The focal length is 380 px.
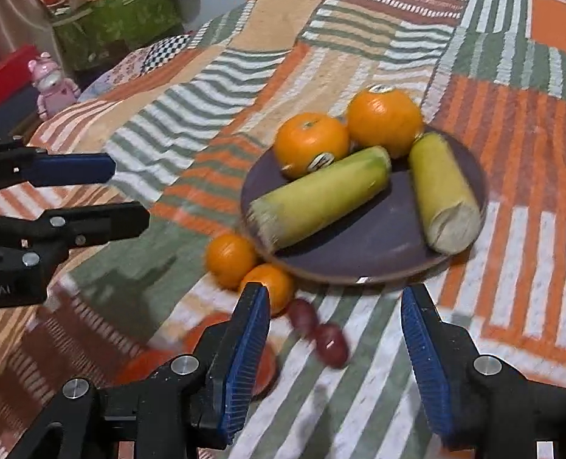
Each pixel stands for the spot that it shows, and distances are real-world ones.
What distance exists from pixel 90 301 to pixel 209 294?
0.106 metres

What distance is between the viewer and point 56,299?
266 millimetres

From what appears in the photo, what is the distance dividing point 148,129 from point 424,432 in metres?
0.407

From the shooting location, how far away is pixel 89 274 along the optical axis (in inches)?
11.47

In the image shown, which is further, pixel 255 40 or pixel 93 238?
pixel 255 40

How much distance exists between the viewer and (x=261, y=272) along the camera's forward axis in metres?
0.242

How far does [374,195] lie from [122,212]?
183 mm

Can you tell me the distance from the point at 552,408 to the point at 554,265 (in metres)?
0.194

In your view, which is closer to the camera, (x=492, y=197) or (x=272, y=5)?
(x=492, y=197)

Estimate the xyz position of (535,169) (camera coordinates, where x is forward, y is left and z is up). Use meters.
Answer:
(0.257, -0.207, 0.047)

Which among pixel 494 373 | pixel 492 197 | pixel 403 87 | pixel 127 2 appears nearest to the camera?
pixel 494 373

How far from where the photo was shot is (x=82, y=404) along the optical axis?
6.5 cm

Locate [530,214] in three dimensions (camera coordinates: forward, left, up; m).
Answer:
(0.239, -0.185, 0.009)

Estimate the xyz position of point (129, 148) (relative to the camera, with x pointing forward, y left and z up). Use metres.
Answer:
(0.399, 0.177, 0.089)

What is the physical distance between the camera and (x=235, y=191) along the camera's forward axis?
12.77 inches

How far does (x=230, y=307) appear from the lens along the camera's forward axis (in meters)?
0.254

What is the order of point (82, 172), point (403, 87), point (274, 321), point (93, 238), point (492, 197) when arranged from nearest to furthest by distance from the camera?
1. point (93, 238)
2. point (82, 172)
3. point (274, 321)
4. point (492, 197)
5. point (403, 87)

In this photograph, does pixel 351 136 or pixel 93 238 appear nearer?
pixel 93 238

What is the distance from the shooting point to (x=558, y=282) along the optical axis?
0.199 metres

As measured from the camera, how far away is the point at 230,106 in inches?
17.09

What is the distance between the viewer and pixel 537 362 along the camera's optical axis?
17.4cm

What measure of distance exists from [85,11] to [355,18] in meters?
1.284

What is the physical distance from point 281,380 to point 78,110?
0.415 metres
